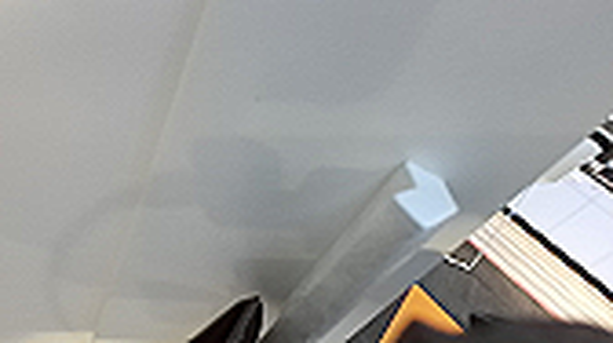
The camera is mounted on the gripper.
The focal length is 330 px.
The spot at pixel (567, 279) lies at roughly 3.05 m from the camera.
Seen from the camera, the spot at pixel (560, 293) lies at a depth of 2.77 m.
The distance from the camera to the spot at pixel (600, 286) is 3.16 m.
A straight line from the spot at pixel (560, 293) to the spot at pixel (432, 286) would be 1.65 m long.
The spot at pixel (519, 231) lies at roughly 3.42 m from the camera.
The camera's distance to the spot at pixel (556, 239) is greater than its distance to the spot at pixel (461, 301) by 1.37 m.
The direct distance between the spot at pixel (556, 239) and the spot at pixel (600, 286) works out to 0.54 m.
